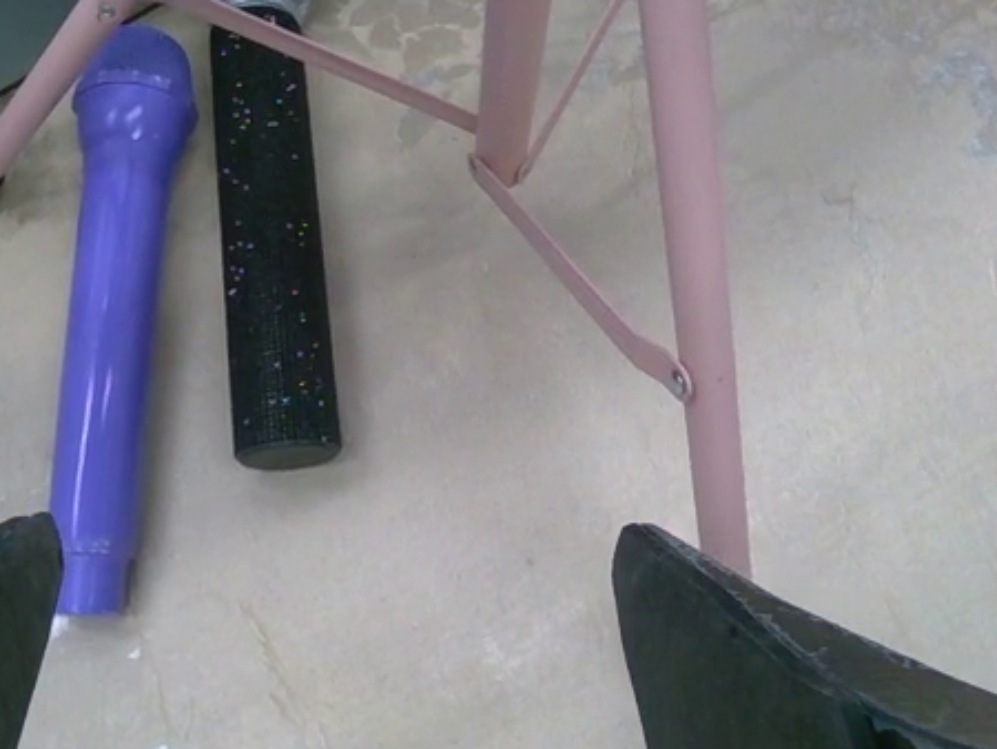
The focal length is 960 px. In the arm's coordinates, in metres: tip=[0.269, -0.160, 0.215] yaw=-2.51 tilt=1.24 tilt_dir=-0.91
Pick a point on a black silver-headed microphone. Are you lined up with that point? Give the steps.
Black silver-headed microphone: pixel (282, 366)
Spot straight below the gripper: (394, 675)
Offset right in the picture ≈ -0.039 m
Offset up in the picture ≈ 0.101 m
Picture right, in the arm's axes = (cos(yaw), sin(yaw)) = (cos(-2.51), sin(-2.51)) = (-0.807, -0.590)
Picture up, in the arm's axes = (-sin(yaw), cos(yaw)) = (0.590, -0.807)
Move = offset right * picture right + offset up * picture up = -0.039 * (-0.807, -0.590) + 0.101 * (0.590, -0.807) = (0.091, -0.058) m
Goal = tip + move = (0.269, -0.160) + (0.091, -0.058) = (0.360, -0.218) m
Length of the move = sqrt(0.091^2 + (-0.058)^2) = 0.108 m
Lined up (within 0.02 m)? 0.108 >= 0.02, so no
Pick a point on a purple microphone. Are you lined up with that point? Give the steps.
Purple microphone: pixel (131, 100)
Spot straight below the gripper: (394, 675)
Offset right in the picture ≈ -0.101 m
Offset up in the picture ≈ 0.210 m
Picture right, in the arm's axes = (cos(yaw), sin(yaw)) = (cos(-2.51), sin(-2.51)) = (-0.807, -0.590)
Picture up, in the arm's axes = (-sin(yaw), cos(yaw)) = (0.590, -0.807)
Move = offset right * picture right + offset up * picture up = -0.101 * (-0.807, -0.590) + 0.210 * (0.590, -0.807) = (0.205, -0.110) m
Goal = tip + move = (0.269, -0.160) + (0.205, -0.110) = (0.474, -0.270) m
Length of the move = sqrt(0.205^2 + (-0.110)^2) = 0.233 m
Lined up (within 0.02 m)? 0.233 >= 0.02, so no
